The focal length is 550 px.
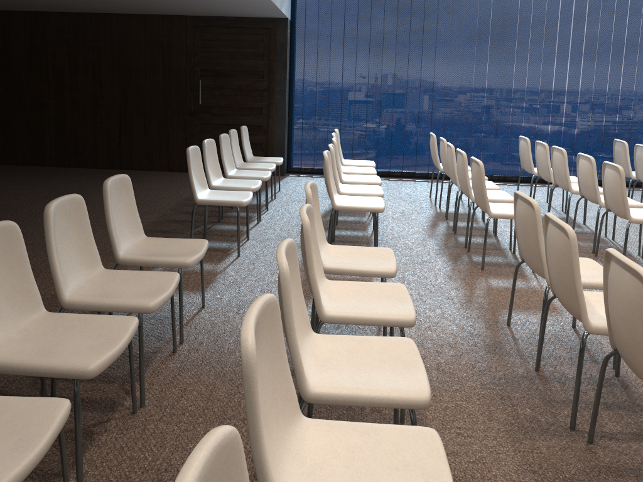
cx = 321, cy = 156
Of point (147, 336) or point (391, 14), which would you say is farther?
point (391, 14)

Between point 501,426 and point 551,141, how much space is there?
697 cm

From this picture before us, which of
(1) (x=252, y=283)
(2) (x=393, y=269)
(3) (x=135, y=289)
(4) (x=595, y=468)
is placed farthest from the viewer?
(1) (x=252, y=283)

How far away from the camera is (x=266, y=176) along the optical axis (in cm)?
592

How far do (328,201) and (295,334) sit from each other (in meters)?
5.17

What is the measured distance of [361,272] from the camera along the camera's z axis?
3040mm

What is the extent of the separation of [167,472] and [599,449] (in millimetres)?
1762

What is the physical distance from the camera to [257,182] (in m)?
5.57

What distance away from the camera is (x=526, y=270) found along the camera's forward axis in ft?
14.9

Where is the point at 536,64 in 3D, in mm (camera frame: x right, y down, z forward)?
(3336, -1414, 8536)

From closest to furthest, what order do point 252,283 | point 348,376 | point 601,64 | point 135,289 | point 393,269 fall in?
point 348,376
point 135,289
point 393,269
point 252,283
point 601,64

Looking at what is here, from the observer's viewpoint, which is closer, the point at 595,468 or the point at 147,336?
the point at 595,468

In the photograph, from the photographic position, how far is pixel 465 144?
8758 millimetres

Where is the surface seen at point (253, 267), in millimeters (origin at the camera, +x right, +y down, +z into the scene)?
(-546, 895, 4408)

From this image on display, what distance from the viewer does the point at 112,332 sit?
86.9 inches

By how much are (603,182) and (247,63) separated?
5.46m

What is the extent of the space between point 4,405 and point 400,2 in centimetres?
783

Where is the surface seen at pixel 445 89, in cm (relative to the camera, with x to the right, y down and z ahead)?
(195, -105, 867)

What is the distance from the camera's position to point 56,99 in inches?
345

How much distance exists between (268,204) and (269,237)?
4.67 feet

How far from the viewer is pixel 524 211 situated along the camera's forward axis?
308 cm

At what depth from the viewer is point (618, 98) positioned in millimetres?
8553

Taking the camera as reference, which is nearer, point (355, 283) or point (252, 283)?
point (355, 283)
